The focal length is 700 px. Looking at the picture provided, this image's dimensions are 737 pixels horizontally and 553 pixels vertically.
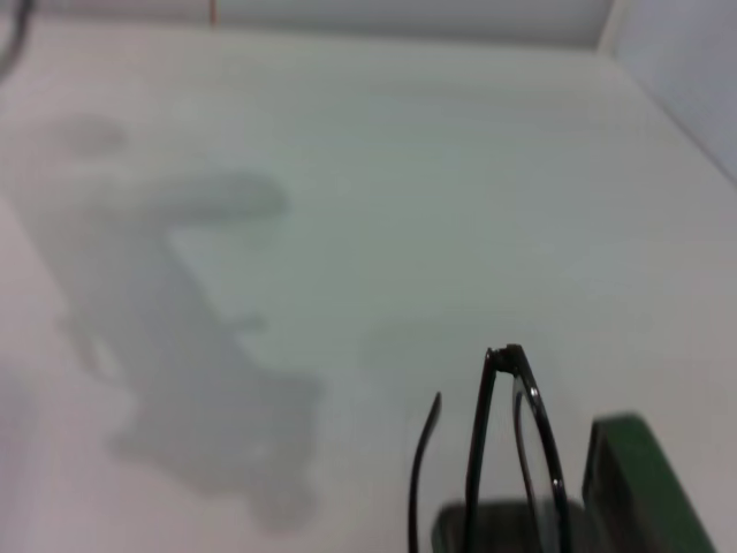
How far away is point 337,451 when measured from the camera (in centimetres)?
31.0

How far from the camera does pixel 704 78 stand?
0.54m

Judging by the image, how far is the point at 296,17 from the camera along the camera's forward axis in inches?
24.59

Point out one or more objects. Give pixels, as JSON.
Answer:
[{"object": "case", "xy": [639, 484]}, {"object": "glasses", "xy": [475, 461]}]

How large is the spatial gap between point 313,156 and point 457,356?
18.7 centimetres

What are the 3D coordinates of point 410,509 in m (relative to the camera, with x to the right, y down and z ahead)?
(0.014, 0.098, 0.297)

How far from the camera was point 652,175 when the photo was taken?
0.54 metres

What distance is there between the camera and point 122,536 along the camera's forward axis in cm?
26.8

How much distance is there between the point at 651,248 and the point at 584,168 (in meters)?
0.09

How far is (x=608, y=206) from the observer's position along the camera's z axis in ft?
1.62

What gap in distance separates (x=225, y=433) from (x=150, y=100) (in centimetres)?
27.9

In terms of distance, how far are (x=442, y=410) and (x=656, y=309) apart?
16.8 centimetres

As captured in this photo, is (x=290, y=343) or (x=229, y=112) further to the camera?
(x=229, y=112)

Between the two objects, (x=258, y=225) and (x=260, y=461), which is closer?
(x=260, y=461)

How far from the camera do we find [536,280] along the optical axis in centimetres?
42.2

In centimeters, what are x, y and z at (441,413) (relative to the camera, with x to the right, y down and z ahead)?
(3.1, 6.5, 33.7)

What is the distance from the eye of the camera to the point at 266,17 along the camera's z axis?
61.8 centimetres

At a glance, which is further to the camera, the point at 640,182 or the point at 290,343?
the point at 640,182
